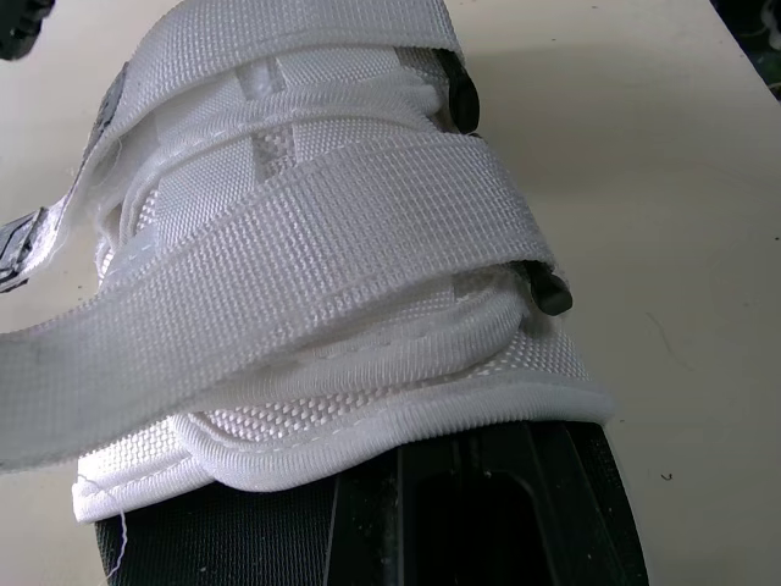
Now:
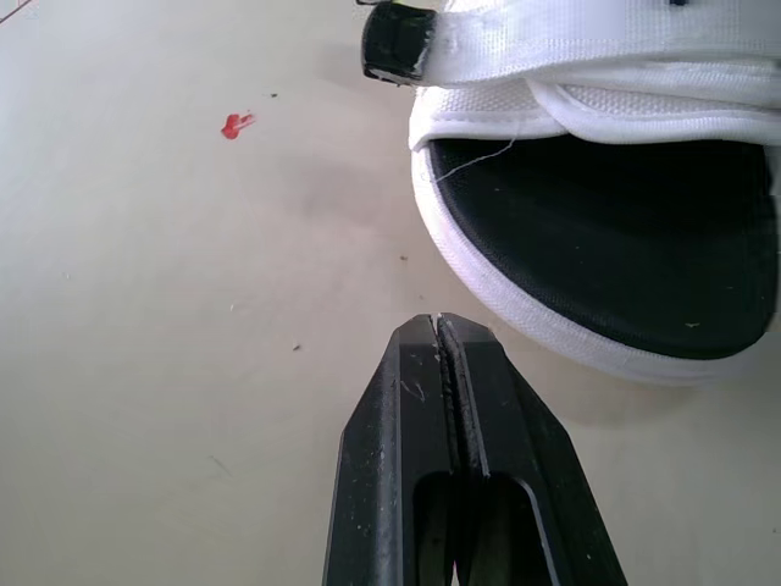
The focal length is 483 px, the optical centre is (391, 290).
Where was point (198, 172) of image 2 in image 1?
out of view
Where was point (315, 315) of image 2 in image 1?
out of view
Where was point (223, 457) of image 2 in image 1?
out of view
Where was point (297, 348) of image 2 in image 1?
out of view
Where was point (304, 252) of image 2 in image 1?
out of view
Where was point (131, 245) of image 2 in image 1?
out of view
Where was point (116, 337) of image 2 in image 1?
out of view
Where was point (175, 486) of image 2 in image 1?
out of view
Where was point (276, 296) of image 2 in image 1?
out of view
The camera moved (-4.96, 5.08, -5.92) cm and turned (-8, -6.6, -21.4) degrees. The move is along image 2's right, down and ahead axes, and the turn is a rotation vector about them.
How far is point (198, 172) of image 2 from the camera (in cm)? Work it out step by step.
Match in image 1: out of view, so can't triangulate
Depth ≈ 17.2 cm
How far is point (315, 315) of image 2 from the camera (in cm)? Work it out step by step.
Match in image 1: out of view, so can't triangulate
Depth ≈ 13.9 cm
